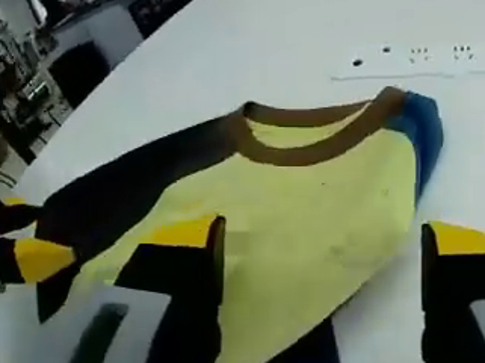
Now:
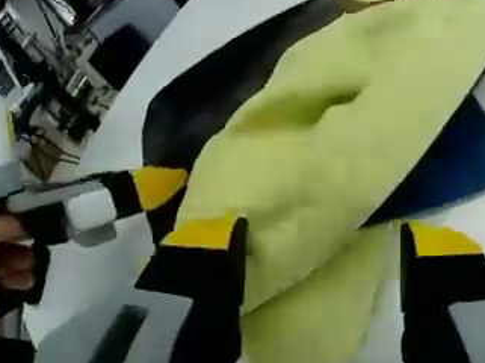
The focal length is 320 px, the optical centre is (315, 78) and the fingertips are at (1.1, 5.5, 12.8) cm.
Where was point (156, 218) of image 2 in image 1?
[45, 290]
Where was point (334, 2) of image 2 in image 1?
[232, 134]
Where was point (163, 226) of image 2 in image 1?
[54, 299]
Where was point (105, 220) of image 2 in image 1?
out of view
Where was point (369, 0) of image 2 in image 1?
[268, 144]
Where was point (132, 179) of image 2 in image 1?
[14, 257]
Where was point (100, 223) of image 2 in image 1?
out of view
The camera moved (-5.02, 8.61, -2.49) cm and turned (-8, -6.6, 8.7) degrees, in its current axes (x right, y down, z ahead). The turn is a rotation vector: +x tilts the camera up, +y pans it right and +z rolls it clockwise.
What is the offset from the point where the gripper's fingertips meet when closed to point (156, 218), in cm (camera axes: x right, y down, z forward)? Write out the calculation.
Match in image 1: (45, 290)
Lens distortion: too large to triangulate
Depth ≈ 19.2 cm
Right of the camera ≈ -11.3 cm
Down from the camera ≈ 10.0 cm
Offset = (right, down, depth) − fingertips = (-11.3, 10.0, 19.2) − (1.1, 5.5, 12.8) = (-12.4, 4.5, 6.4) cm
Is that point where the fingertips would close? no
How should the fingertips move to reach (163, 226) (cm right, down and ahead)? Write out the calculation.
Match in image 1: (54, 299)
Lens distortion: too large to triangulate
Depth ≈ 18.8 cm
Right of the camera ≈ -10.6 cm
Down from the camera ≈ 10.3 cm
Offset = (right, down, depth) − fingertips = (-10.6, 10.3, 18.8) − (1.1, 5.5, 12.8) = (-11.7, 4.8, 6.0) cm
Is that point where the fingertips would close? no
